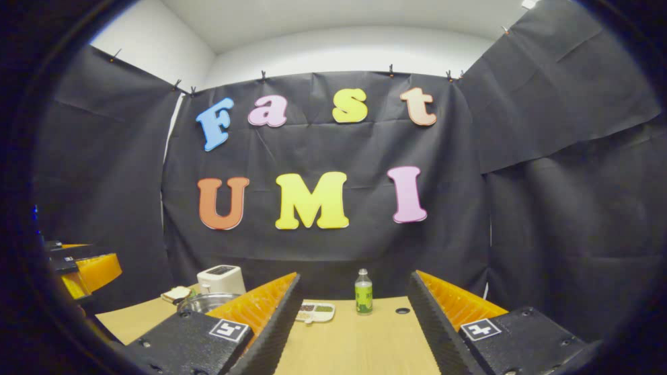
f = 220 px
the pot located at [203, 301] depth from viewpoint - 462mm.
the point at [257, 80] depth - 1267mm.
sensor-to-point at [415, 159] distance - 1061mm.
